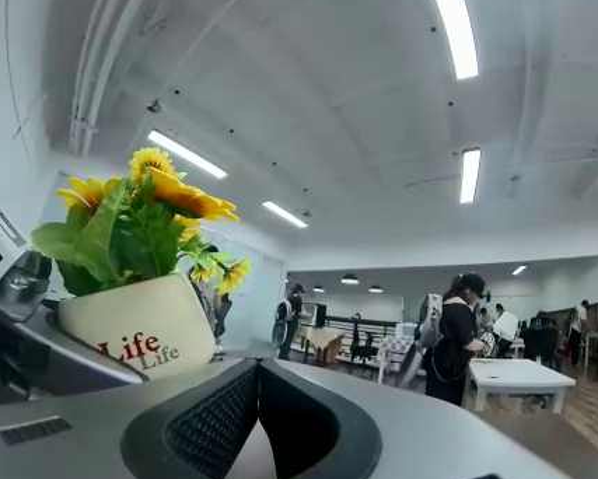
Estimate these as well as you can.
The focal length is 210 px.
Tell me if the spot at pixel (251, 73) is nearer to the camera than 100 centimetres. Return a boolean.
False
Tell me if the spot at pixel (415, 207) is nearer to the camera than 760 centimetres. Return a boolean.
True
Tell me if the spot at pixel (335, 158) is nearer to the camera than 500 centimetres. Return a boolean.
True
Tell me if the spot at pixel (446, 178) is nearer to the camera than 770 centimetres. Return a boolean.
True
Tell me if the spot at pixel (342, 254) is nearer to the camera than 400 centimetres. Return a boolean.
False
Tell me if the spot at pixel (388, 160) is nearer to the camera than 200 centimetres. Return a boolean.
False
